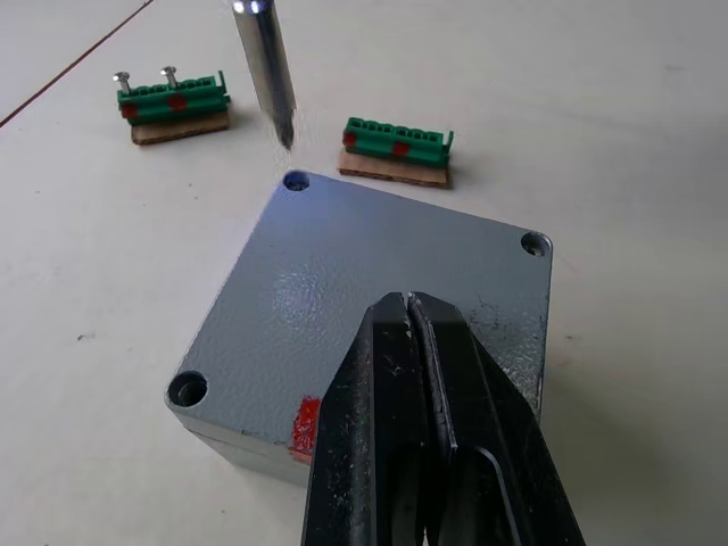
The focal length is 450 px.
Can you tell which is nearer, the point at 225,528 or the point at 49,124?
the point at 225,528

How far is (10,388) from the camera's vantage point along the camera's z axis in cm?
14.4

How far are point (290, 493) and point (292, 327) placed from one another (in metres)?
0.061

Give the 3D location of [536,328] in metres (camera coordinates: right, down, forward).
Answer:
(0.041, 0.013, 0.106)

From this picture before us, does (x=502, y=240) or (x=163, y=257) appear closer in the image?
(x=502, y=240)

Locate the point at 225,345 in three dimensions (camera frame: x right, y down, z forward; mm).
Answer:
(-31, 17, 101)

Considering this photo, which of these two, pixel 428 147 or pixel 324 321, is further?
pixel 428 147

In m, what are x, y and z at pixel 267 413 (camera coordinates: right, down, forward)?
(-0.021, 0.030, 0.095)

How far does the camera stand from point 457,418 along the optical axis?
0.060 meters

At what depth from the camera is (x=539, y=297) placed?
0.111m

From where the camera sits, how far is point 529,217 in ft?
0.652

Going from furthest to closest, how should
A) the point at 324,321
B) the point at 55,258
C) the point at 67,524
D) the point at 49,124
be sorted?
1. the point at 49,124
2. the point at 55,258
3. the point at 67,524
4. the point at 324,321

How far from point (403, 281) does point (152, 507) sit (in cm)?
9.9

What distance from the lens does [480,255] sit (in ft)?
0.380

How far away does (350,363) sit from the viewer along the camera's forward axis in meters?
0.079

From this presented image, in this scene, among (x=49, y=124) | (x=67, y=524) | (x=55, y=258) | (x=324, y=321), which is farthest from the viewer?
(x=49, y=124)

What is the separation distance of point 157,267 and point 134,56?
5.62 inches

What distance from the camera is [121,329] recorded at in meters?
0.158

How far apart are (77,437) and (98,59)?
20.2 cm

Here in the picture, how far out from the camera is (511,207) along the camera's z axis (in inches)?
7.92

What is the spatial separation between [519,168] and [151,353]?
178 millimetres

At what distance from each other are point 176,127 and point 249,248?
0.426 feet

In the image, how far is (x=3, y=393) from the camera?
143 mm
